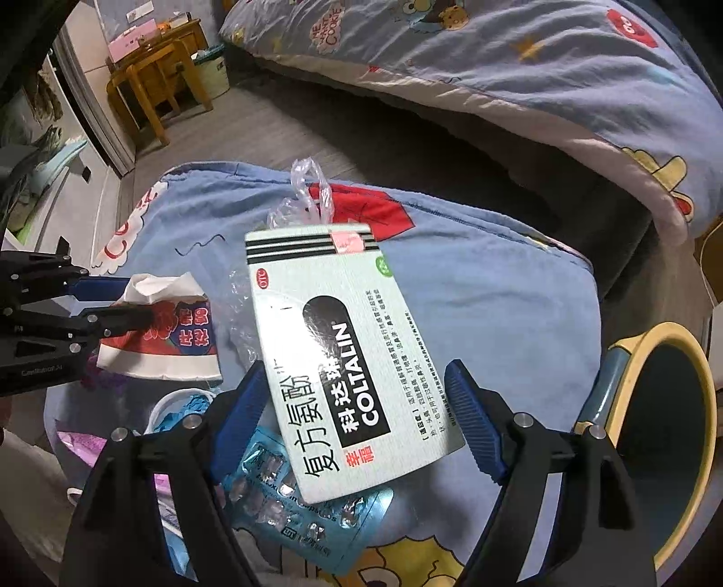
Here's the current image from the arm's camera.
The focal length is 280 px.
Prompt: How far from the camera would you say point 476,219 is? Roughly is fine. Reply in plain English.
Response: 8 inches from the camera.

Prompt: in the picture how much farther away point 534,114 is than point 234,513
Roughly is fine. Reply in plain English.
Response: The gap is 3 inches.

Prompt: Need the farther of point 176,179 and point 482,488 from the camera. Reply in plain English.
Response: Point 176,179 is further.

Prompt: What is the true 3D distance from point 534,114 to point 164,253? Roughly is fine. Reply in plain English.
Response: 16 inches or so.

